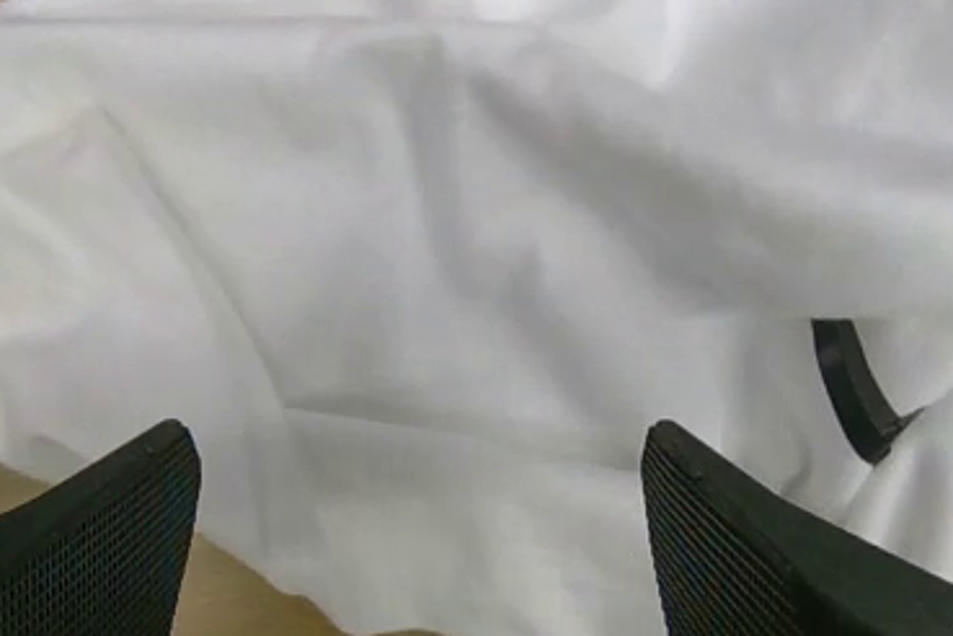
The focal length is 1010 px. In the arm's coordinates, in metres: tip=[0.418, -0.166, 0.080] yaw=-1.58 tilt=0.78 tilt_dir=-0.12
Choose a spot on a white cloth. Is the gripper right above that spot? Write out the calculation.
White cloth: at (727, 14)
Going straight down, the gripper lands at: (395, 378)
Gap right in the image: about 0.068 m
Gap up in the image: about 0.074 m
Image right, in the arm's axes = (cos(yaw), sin(yaw)) = (cos(-1.58), sin(-1.58)) = (-0.009, -1.000)
Image up, in the arm's axes = (-sin(yaw), cos(yaw)) = (1.000, -0.009)
Move = gap right * image right + gap up * image up = 0.068 * (-0.009, -1.000) + 0.074 * (1.000, -0.009) = (0.073, -0.069) m
New position = tip + move = (0.418, -0.166) + (0.073, -0.069) = (0.491, -0.235) m
Distance to move = sqrt(0.073^2 + (-0.069)^2) = 0.100 m
Lined up (within 0.02 m)? 0.100 >= 0.02, so no
